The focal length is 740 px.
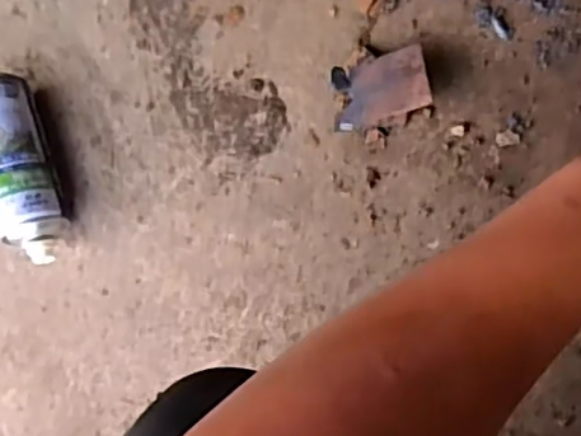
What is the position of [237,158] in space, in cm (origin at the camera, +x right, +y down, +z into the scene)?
(-4.9, -5.8, 74.4)

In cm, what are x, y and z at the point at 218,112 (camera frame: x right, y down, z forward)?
(-6.8, -10.4, 75.5)

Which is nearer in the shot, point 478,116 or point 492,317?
point 492,317

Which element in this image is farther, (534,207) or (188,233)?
(188,233)

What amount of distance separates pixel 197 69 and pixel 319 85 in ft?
0.421

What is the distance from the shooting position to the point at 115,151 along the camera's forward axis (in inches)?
30.78

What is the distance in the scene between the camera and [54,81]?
0.809 m

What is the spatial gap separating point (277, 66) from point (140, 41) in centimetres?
14.6

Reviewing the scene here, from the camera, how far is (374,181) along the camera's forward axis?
70.1cm

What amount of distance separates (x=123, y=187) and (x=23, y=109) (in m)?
0.117

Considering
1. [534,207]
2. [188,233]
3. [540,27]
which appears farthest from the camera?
[188,233]

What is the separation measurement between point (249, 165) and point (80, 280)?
20.5 cm

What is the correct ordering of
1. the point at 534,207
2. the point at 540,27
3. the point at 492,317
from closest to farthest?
the point at 492,317
the point at 534,207
the point at 540,27

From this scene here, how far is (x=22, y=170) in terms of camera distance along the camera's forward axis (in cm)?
74.4

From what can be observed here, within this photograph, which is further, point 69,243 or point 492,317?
point 69,243

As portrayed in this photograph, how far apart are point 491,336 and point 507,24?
0.489 meters

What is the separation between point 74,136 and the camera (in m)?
0.796

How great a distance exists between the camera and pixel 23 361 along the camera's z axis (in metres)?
0.778

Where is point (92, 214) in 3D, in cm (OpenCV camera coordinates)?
(-19.5, -0.3, 78.6)

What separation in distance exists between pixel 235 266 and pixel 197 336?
0.077 meters

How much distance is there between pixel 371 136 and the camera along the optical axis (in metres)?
0.705

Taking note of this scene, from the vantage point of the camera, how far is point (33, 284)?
0.784 meters

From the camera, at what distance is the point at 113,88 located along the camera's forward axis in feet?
2.585
